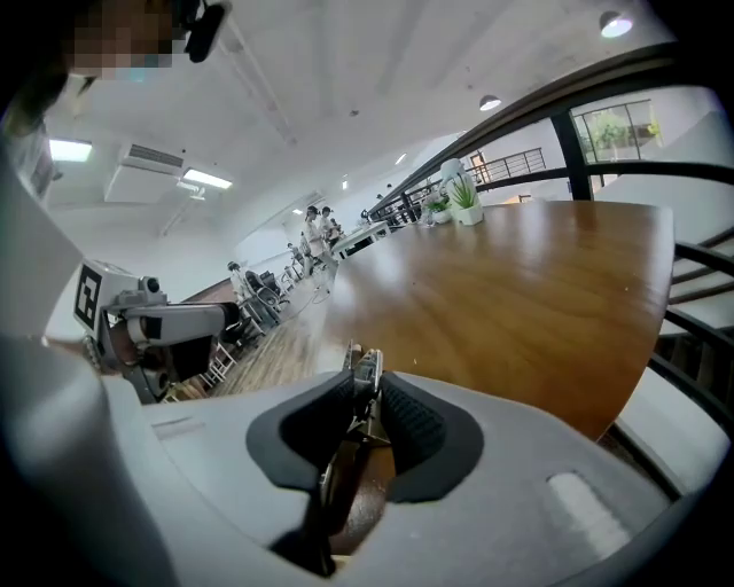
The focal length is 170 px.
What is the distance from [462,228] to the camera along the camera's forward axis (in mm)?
409

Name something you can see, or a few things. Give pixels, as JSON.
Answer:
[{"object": "clip", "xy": [365, 370]}]

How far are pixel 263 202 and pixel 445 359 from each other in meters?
4.774

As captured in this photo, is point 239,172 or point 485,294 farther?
point 239,172

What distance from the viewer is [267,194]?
11.456 feet

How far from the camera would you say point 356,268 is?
589mm

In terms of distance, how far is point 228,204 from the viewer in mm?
3357

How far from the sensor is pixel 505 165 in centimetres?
356.8

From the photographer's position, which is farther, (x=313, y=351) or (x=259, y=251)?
(x=259, y=251)

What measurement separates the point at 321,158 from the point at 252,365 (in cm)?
422.0

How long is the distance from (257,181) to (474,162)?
229.40 inches

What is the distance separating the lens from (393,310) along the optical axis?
24.1cm

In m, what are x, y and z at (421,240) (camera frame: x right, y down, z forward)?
(0.167, -0.144, 0.511)

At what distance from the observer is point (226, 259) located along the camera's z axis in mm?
3741

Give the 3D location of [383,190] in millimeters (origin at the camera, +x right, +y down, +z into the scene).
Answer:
(425, -2473, 4123)

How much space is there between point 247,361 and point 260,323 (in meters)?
1.334

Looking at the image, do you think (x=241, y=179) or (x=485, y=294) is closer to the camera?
(x=485, y=294)

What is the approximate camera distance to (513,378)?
8.5 cm
